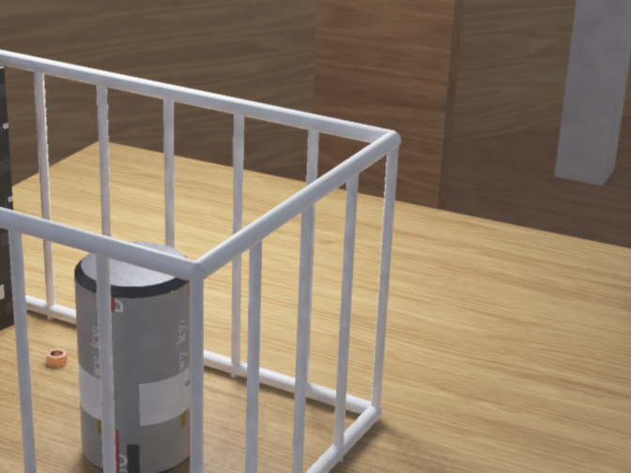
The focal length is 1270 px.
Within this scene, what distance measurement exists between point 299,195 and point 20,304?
144mm

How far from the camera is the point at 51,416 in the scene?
30.70 inches

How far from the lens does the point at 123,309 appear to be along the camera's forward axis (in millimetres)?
675

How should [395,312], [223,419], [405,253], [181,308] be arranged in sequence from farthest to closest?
[405,253] > [395,312] > [223,419] > [181,308]

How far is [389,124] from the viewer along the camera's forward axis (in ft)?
6.233

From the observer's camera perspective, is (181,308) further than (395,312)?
No

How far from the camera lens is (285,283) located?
3.149 ft

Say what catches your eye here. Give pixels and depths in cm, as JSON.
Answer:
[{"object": "nut", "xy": [56, 358], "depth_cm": 83.1}, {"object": "can", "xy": [136, 364], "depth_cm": 68.9}]

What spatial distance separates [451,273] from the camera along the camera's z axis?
3.239ft

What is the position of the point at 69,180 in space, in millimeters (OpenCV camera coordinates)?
(-220, -50, 1133)

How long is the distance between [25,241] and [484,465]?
44.0cm

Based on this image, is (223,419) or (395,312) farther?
(395,312)

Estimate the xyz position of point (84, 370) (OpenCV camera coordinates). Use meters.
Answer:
(-0.128, 0.074, 0.705)

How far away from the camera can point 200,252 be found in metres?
1.004

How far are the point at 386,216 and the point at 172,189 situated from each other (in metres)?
0.150

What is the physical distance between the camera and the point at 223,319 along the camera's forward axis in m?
0.904

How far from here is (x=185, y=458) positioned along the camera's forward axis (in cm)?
73.5

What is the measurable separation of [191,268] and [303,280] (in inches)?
4.44
